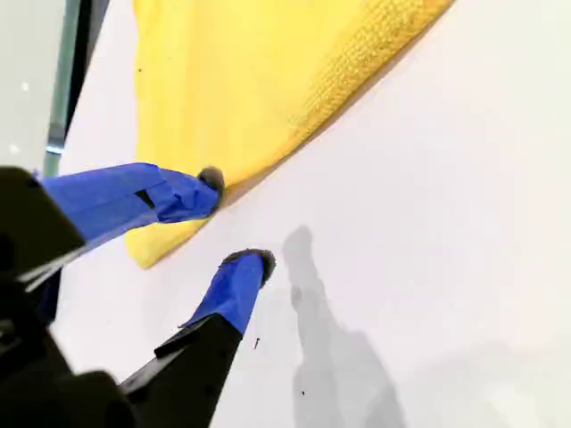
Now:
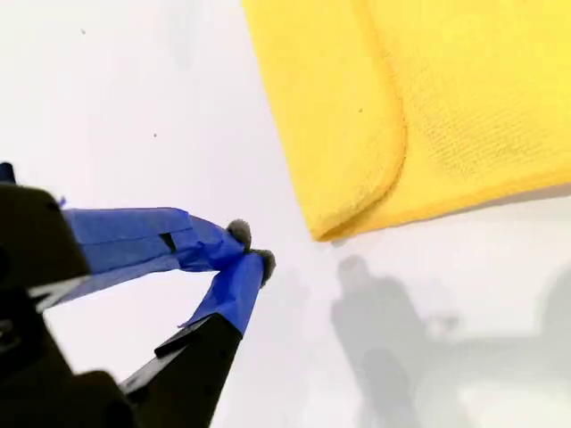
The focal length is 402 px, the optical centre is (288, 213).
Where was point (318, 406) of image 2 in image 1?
[113, 327]
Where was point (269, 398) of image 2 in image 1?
[95, 328]
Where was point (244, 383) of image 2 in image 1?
[87, 320]
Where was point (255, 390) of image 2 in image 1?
[90, 324]
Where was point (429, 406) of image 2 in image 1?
[153, 311]
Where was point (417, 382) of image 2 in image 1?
[151, 294]
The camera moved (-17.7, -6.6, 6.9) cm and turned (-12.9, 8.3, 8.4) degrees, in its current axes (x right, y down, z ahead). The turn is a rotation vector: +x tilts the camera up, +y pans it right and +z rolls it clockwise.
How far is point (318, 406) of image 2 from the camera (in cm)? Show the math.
In image 1: (113, 327)
Lens distortion: small
Without the rotation = (113, 327) rotated by (12.9, -8.3, -8.4) degrees = (62, 267)
Disparity in x = 62 - 318 = -256 px
Pixels from centre = 62 - 288 = -226 px
Depth = (focal length × move right - pixels from centre × move ahead) / disparity = (402 × (-17.7) - (-226) × 6.9) / (-256) = (-7115.4 - (-1559.4)) / (-256) = -5556 / (-256) = 21.7 cm
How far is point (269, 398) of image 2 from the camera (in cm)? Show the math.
In image 1: (95, 328)
Lens distortion: small
Without the rotation = (95, 328) rotated by (12.9, -8.3, -8.4) degrees = (43, 272)
Disparity in x = 43 - 269 = -226 px
Pixels from centre = 43 - 288 = -245 px
Depth = (focal length × move right - pixels from centre × move ahead) / disparity = (402 × (-17.7) - (-245) × 6.9) / (-226) = (-7115.4 - (-1690.5)) / (-226) = -5424.9 / (-226) = 24.0 cm
